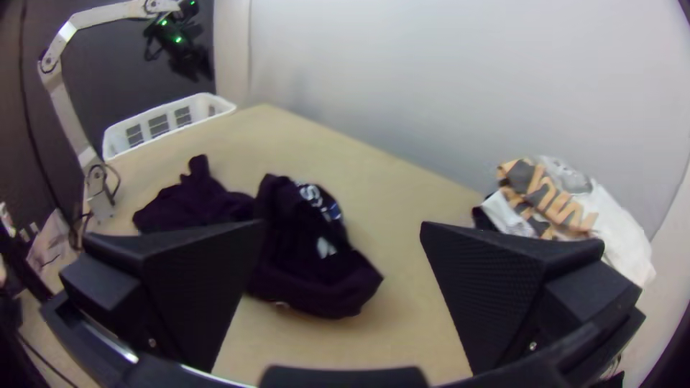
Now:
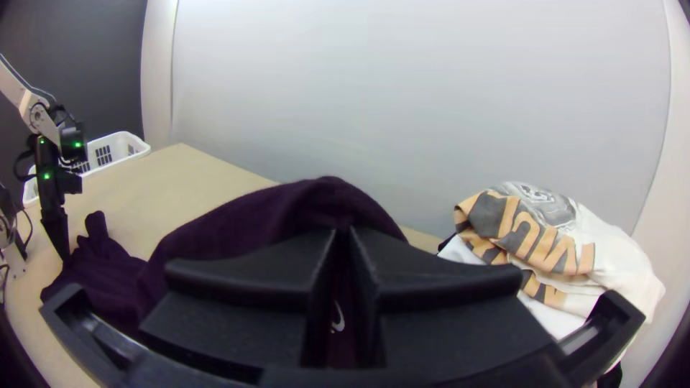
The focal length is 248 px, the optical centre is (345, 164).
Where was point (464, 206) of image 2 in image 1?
[505, 167]
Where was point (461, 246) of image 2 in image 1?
[501, 198]
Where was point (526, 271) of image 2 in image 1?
[544, 223]
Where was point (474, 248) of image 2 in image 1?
[509, 200]
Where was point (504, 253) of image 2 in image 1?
[531, 207]
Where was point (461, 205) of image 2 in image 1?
[503, 166]
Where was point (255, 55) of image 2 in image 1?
[337, 28]
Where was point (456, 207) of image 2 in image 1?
[499, 167]
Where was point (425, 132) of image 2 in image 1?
[485, 107]
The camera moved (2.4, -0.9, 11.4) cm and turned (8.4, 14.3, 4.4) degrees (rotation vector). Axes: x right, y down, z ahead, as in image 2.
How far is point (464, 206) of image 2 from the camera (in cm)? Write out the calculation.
Same point in image 1: (505, 167)
Lens distortion: too large to triangulate
Depth by eye ≈ 25.8 cm
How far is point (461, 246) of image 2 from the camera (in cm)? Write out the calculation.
Same point in image 1: (501, 198)
Lens distortion: too large to triangulate
Depth by eye ≈ 26.1 cm
